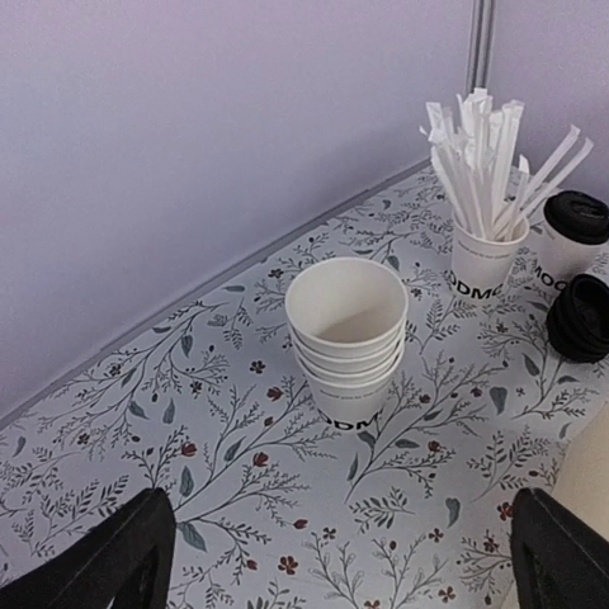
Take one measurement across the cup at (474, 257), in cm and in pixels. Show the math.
Physical size ≈ 6.8 cm
Endpoints: (452, 256), (512, 261)
Size in pixels = sqrt((512 - 452)^2 + (261 - 256)^2) = 60 px
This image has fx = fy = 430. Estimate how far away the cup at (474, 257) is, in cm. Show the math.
Depth = focal length * physical size / size in pixels = 430 * 6.8 / 60 = 48.7 cm
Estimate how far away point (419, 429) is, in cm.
40.4
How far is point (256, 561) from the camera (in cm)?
31.9
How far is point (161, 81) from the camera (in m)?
0.380
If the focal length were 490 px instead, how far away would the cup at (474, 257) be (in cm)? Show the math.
Depth = focal length * physical size / size in pixels = 490 * 6.8 / 60 = 55.5 cm
